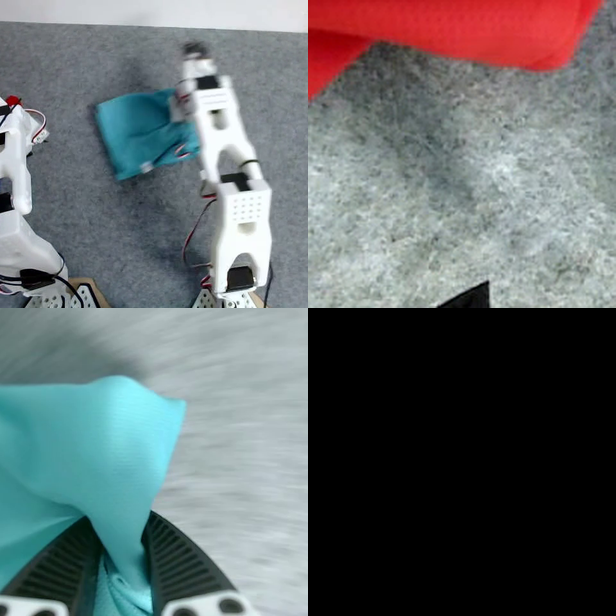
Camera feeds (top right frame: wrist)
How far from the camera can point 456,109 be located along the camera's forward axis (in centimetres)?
12.5

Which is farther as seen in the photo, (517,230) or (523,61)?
(517,230)

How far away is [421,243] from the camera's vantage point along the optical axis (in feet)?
0.429

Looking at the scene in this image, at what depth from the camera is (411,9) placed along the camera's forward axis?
9.1 centimetres

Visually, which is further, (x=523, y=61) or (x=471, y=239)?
(x=471, y=239)

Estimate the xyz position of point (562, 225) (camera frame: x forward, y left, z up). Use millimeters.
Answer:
(130, -19, -14)

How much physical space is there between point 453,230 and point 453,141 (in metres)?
0.017

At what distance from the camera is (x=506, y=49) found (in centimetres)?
9.9

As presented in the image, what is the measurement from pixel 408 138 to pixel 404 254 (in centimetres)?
2.3

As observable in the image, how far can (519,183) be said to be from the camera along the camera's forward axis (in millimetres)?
128

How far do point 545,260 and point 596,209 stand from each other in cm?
1.4

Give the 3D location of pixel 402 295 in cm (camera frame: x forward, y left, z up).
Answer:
(13.3, 1.2, -2.7)

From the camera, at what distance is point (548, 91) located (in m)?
0.125

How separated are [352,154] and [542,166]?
3.5 centimetres

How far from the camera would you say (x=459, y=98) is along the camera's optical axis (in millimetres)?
125

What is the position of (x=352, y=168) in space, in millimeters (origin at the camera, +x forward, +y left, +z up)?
(128, 20, -3)

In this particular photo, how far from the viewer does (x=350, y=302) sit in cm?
13.3

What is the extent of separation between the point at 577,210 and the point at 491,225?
0.055 ft

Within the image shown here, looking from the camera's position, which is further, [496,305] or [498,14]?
[496,305]

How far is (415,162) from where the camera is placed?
0.418ft
